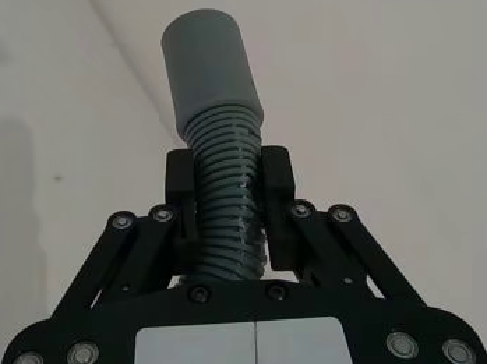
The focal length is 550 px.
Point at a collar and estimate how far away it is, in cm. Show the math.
Pixel: (204, 62)
Opposite edges: (169, 82), (247, 61)
Apparent size = sqrt((247 - 169)**2 + (82 - 61)**2) = 81 px
Physical size ~ 2.6 cm
Distance = focal length * physical size / apparent size = 550 * 2.6 / 81 = 17.7 cm
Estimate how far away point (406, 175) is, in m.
0.431
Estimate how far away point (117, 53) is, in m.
0.471
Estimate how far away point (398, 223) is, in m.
0.439
